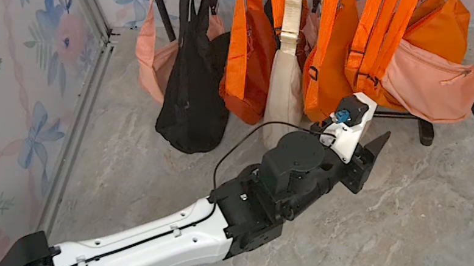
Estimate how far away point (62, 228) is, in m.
0.90
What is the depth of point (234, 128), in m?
1.04
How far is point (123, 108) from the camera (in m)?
1.08
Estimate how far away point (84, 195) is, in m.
0.94
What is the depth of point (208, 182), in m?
0.96
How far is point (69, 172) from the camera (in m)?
1.00
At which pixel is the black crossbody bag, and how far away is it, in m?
(192, 104), 0.843 m
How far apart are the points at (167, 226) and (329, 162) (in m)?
0.22
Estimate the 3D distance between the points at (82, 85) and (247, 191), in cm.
78.7
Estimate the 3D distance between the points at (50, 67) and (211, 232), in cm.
70.7
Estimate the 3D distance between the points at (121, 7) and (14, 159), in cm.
48.1
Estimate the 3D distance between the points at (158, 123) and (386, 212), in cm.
49.3
